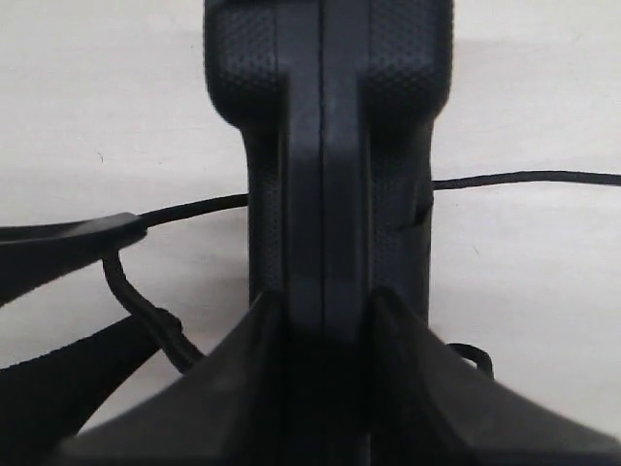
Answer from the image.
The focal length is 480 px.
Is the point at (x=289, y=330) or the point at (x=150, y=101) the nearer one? the point at (x=289, y=330)
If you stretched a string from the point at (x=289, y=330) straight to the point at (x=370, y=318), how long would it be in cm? 1.8 centimeters
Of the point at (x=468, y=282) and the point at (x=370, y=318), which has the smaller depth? the point at (x=370, y=318)
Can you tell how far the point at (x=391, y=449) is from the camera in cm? 9.6 centimeters
